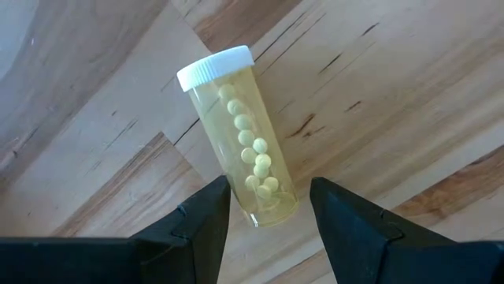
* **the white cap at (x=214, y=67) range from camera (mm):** 84
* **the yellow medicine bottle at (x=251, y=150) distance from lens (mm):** 92
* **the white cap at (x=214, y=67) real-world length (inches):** 1.0
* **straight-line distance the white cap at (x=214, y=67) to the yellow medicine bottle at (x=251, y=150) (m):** 0.031
